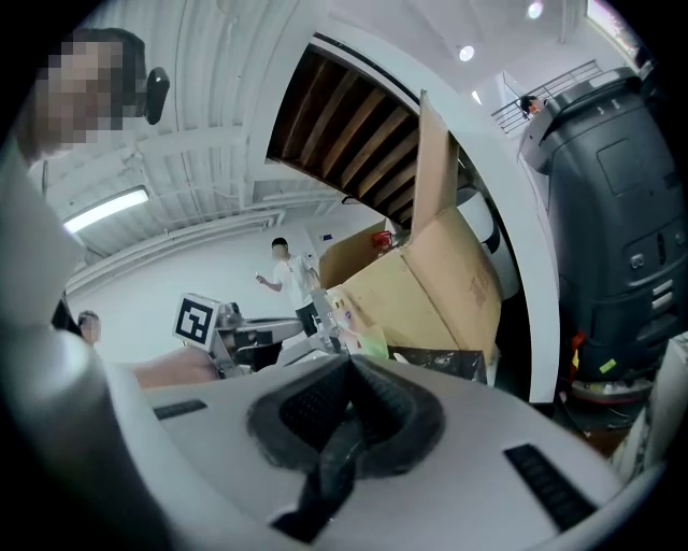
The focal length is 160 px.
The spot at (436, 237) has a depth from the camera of 14.9in.
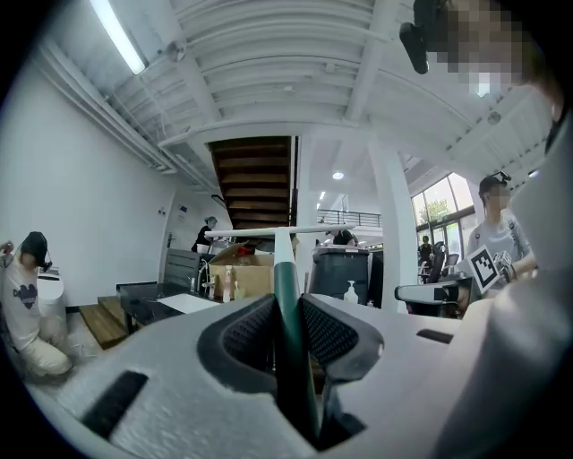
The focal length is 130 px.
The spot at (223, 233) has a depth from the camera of 7.7in.
